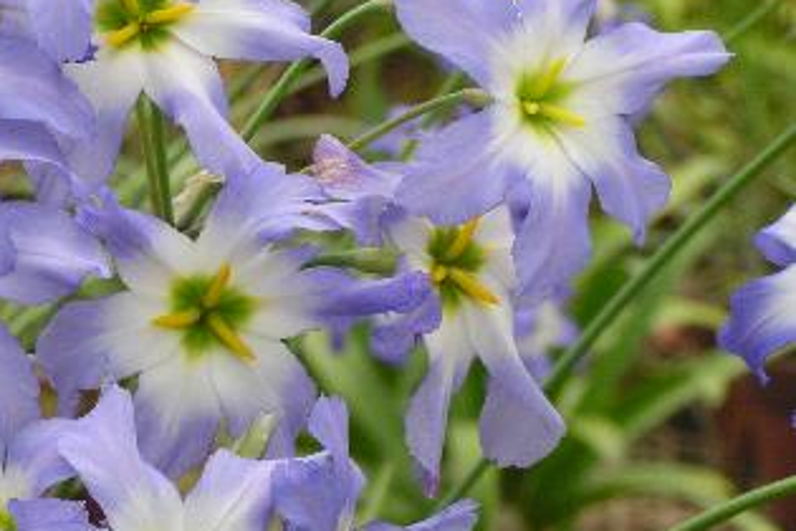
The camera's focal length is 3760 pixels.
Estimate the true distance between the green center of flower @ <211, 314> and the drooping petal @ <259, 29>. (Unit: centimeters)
About 4 centimeters.

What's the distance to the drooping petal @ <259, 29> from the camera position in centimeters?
About 58 centimeters.

